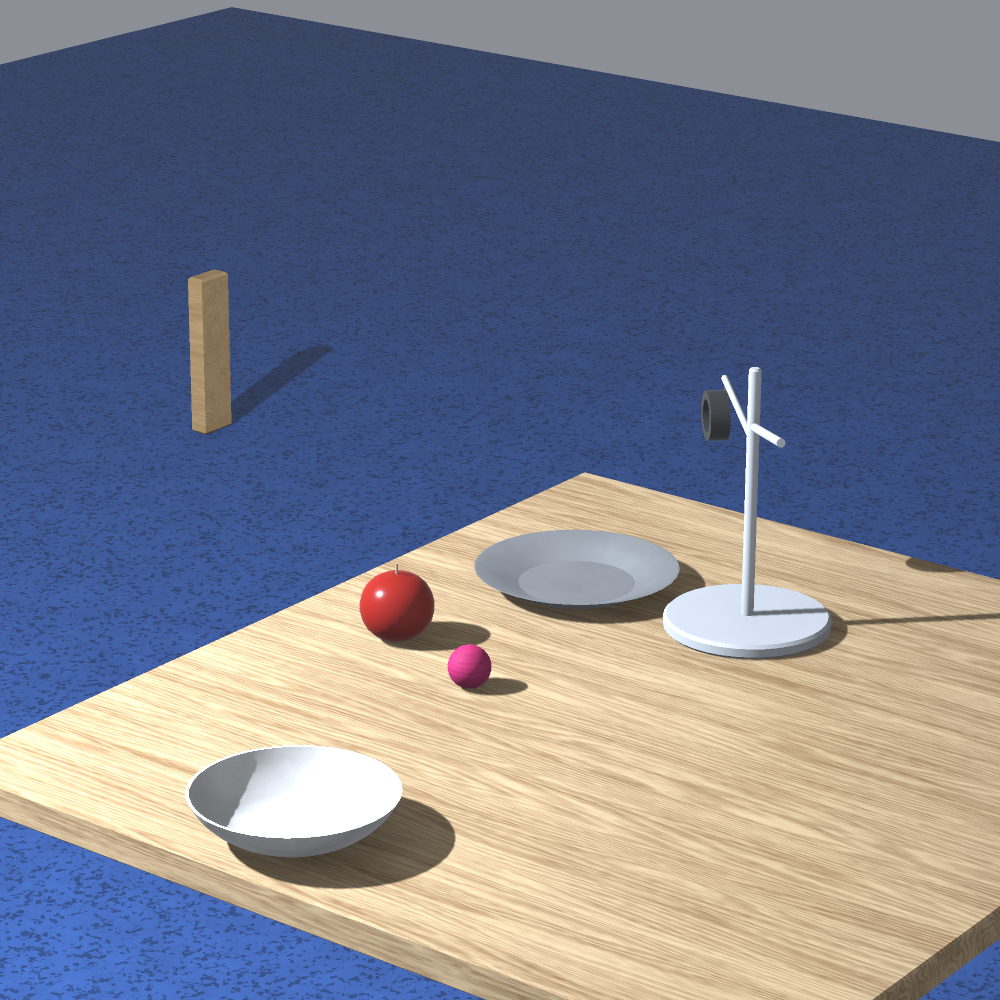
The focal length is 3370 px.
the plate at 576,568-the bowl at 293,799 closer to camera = bowl
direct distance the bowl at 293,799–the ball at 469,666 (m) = 0.27
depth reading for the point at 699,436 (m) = 5.95
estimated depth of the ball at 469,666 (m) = 3.02
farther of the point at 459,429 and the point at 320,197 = point at 320,197
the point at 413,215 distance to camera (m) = 7.30
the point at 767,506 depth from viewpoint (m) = 5.62
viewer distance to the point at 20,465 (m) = 5.79
